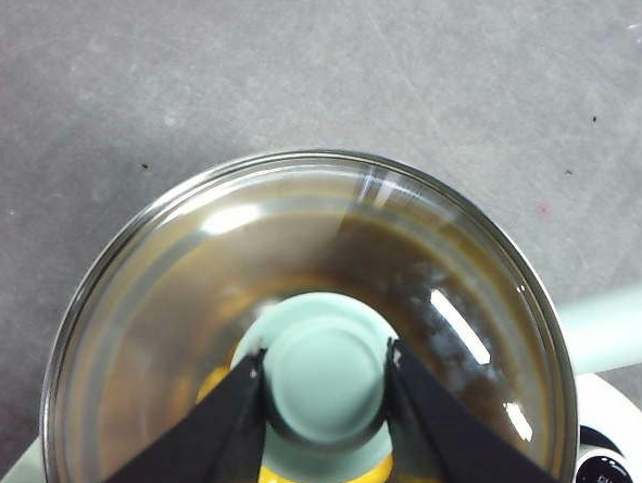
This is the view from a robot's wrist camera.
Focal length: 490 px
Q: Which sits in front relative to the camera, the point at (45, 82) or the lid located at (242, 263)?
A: the lid located at (242, 263)
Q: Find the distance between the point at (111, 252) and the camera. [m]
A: around 0.155 metres
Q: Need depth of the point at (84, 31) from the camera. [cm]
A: around 36.7 centimetres
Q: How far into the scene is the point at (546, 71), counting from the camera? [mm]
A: around 376 millimetres
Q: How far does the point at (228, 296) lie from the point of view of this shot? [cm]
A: around 16.6 centimetres
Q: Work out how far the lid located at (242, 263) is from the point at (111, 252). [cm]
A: around 4.1 centimetres
